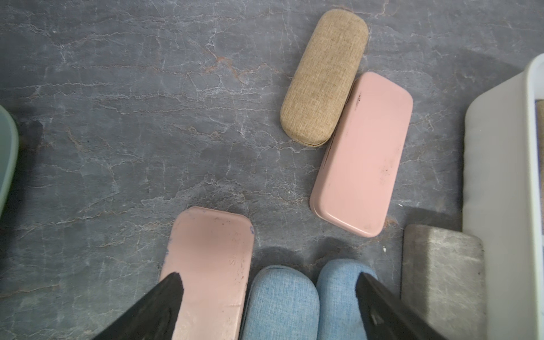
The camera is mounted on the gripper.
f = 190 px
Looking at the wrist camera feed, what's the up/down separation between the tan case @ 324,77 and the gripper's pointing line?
8.1 centimetres up.
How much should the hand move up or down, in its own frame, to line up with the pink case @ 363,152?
1.7 centimetres up.
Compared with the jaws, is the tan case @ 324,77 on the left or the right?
Right.
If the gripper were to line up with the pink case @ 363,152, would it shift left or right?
Right.
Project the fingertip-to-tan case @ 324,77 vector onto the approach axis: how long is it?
Around 15.3 centimetres.
